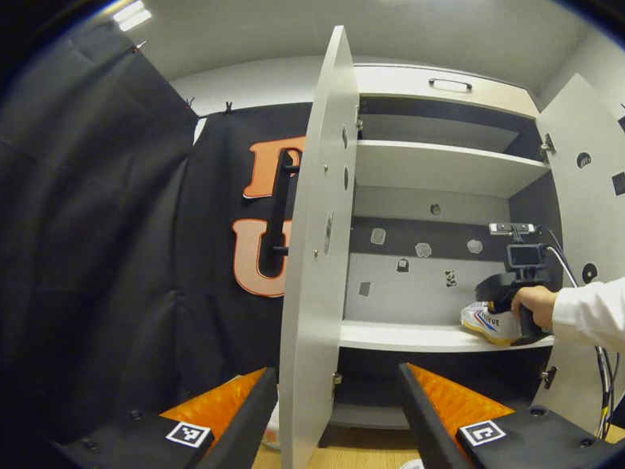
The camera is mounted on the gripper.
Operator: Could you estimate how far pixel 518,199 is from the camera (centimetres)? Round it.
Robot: It's roughly 56 cm from the lens.
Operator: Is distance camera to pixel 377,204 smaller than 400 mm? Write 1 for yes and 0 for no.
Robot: 0
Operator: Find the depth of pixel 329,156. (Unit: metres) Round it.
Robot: Its depth is about 0.28 m.
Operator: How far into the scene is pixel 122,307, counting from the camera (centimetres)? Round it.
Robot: I'd estimate 65 cm.
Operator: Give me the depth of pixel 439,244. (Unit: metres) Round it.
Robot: The depth is 0.67 m.
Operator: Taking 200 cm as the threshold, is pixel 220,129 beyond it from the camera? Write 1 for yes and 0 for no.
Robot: 0
